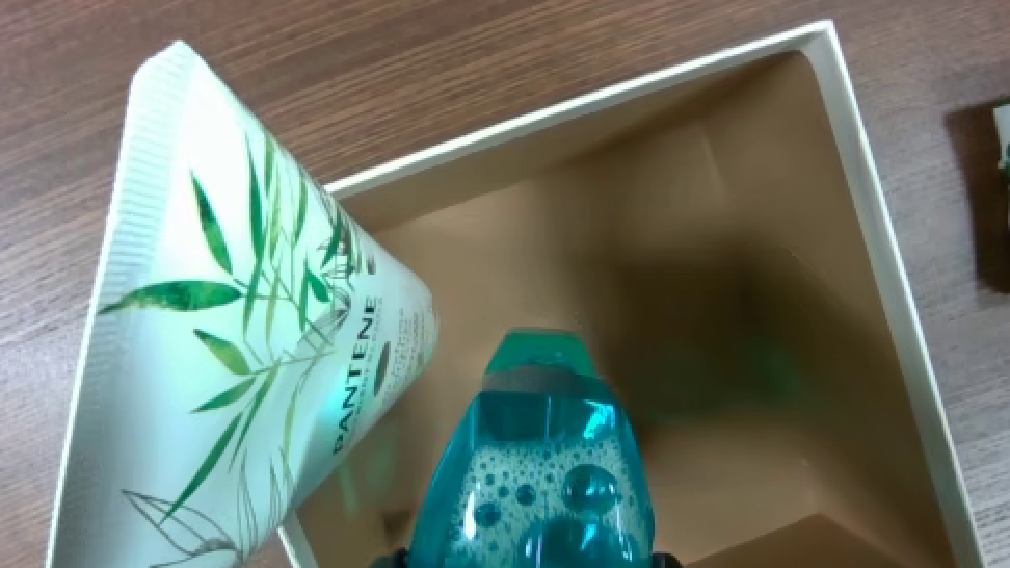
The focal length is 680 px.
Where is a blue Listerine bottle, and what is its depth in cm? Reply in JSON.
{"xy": [528, 558], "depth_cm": 8.4}
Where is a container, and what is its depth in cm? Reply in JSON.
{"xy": [653, 217], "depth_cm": 28.0}
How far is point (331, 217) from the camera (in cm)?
11.0
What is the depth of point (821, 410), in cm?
26.8
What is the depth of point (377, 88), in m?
0.268
